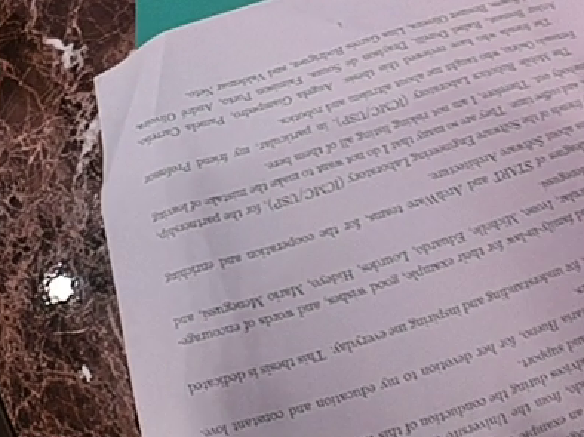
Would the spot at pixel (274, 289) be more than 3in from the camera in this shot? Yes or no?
yes

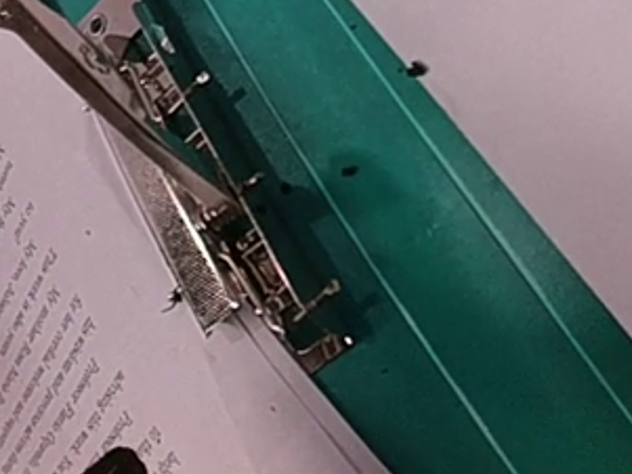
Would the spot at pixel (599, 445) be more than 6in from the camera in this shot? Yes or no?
no

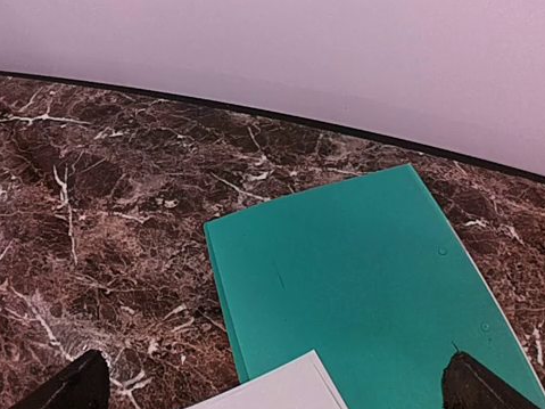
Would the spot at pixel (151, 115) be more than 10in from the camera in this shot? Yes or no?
yes

